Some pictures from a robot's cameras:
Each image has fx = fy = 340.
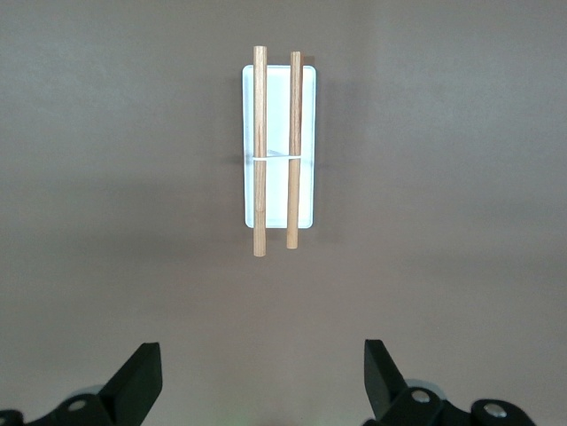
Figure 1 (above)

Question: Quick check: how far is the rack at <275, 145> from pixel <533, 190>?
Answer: They're about 0.409 meters apart.

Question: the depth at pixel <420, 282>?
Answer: Its depth is about 0.571 meters.

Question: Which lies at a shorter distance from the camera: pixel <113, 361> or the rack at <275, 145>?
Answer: That's the rack at <275, 145>.

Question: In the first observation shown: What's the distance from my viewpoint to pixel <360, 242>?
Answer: About 0.554 meters from the camera.

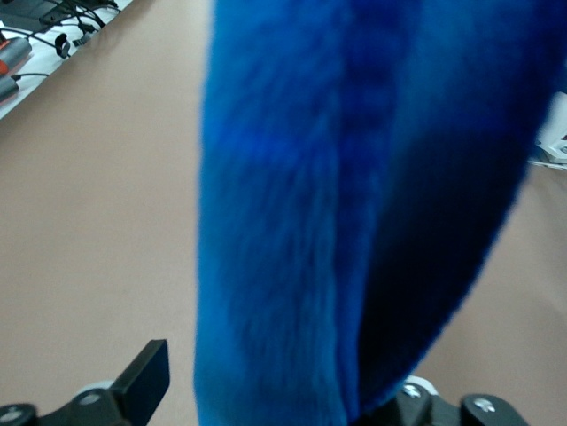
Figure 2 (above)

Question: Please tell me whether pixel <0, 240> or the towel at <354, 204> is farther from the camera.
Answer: Pixel <0, 240> is deeper.

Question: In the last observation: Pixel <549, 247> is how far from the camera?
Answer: 0.537 meters.

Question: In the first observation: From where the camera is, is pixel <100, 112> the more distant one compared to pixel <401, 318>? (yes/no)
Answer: No

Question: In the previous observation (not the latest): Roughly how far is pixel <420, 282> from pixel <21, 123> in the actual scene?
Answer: Close to 0.671 meters.

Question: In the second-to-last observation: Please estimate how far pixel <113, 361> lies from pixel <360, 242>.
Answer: I get 0.482 meters.

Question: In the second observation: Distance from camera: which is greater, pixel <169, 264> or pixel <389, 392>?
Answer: It's pixel <169, 264>.

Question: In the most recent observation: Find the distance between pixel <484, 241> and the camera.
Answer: It's roughly 0.094 meters from the lens.

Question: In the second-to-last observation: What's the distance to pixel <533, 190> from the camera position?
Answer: 0.533 meters or so.

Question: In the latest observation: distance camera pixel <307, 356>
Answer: The depth is 0.087 meters.

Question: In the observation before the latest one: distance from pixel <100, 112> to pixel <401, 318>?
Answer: That's roughly 0.582 meters.

